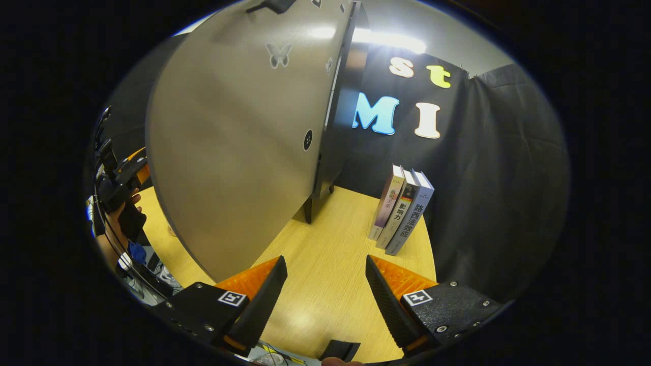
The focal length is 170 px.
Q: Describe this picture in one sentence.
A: A fisheye view past two black and orange gripper jaws shows a light wooden table with a few books standing at the back, a large grey panel on the left, and colourful letters on a dark wall.
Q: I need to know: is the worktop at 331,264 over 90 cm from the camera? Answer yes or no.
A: No.
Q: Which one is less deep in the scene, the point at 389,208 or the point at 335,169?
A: The point at 389,208.
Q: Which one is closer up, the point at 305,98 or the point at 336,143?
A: The point at 305,98.
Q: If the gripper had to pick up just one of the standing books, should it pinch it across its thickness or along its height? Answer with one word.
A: Thickness
